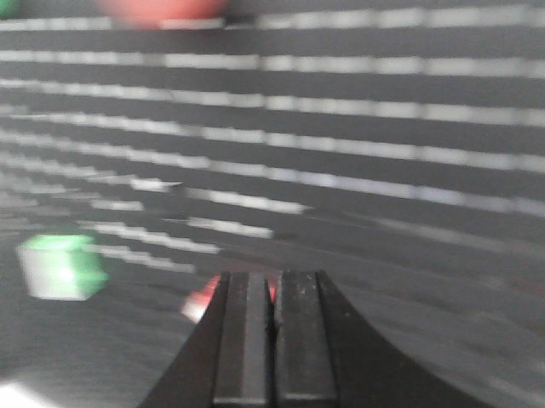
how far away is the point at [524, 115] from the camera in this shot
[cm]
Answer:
The camera is 14.3 cm from the point at [524, 115].
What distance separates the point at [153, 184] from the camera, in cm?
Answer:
Maybe 23.2 cm.
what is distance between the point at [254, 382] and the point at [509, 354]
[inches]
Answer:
It's about 5.6 in.
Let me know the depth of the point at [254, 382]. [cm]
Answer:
Around 7.1 cm.
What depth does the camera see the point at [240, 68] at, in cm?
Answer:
I'd say 18.8 cm.
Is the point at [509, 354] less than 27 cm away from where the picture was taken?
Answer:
yes
